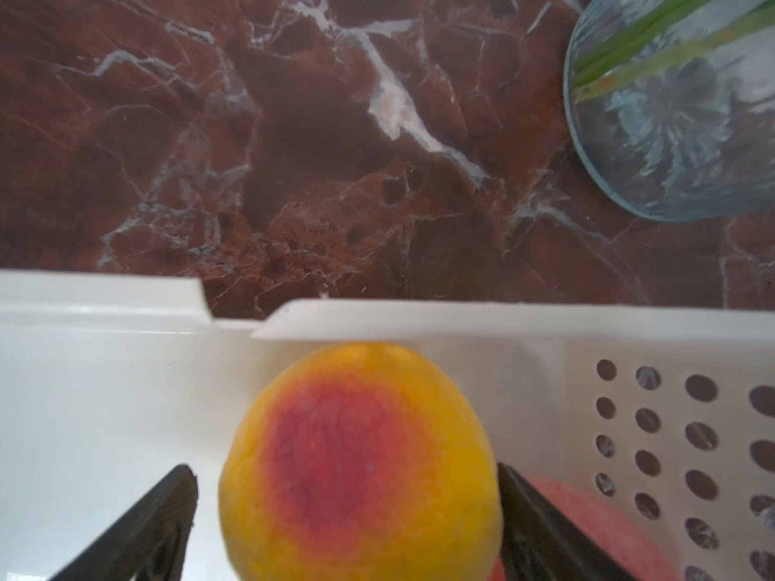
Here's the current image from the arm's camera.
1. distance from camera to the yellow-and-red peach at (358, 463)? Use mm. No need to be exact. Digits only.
71
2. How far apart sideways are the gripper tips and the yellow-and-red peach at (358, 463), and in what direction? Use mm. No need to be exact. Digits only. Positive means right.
+4
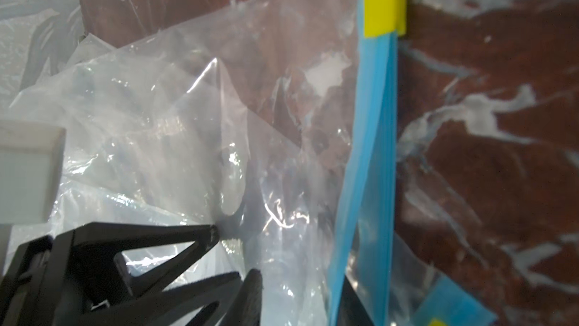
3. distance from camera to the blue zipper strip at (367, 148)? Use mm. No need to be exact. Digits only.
87
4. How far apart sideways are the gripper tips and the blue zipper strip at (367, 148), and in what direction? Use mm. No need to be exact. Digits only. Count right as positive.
+26
